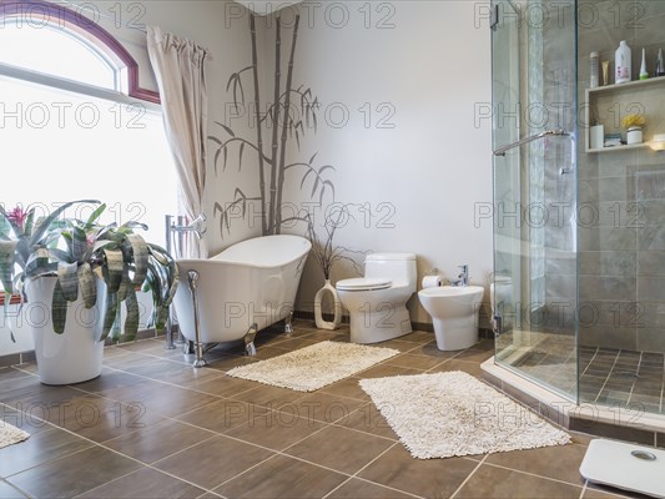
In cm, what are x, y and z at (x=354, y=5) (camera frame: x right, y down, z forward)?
(20, -213, 426)

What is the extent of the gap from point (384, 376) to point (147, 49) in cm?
308

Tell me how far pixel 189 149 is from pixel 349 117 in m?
1.41

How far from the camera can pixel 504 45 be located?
306cm

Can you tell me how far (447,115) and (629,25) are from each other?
1278 millimetres

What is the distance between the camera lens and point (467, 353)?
3.21 meters

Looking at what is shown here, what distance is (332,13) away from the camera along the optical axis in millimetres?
4400

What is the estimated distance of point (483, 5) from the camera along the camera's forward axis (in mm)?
3545

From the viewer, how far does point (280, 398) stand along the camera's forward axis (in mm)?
2489

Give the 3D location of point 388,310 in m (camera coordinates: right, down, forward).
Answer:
(0.43, 0.46, 3.71)

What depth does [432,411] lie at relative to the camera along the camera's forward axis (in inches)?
87.1

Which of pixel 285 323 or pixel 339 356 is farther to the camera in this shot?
pixel 285 323

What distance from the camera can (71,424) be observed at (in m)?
2.23

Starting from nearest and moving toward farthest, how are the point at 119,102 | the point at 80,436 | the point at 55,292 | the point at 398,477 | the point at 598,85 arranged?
the point at 398,477, the point at 80,436, the point at 55,292, the point at 598,85, the point at 119,102

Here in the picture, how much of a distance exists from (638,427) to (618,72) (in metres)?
2.33

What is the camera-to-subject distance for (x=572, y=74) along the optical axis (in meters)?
2.76

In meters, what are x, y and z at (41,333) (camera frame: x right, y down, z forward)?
(-1.63, 0.47, 2.79)

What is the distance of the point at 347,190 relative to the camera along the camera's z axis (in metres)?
4.37

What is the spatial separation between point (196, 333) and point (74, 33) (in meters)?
2.31

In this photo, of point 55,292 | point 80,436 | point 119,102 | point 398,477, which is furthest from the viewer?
point 119,102

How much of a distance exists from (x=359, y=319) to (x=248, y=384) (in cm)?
112

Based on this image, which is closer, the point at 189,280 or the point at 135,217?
the point at 189,280

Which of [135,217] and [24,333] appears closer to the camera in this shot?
[24,333]
